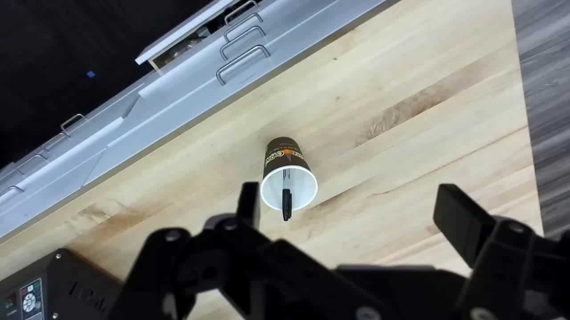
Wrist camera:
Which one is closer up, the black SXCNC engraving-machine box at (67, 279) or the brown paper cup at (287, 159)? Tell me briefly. Pretty sure it's the brown paper cup.
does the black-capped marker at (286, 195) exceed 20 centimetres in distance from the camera yes
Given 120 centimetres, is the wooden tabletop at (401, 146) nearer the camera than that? yes
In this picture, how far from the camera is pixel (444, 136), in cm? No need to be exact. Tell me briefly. It's 61 centimetres away.
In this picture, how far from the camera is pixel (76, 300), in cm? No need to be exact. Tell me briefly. Approximately 62 centimetres.
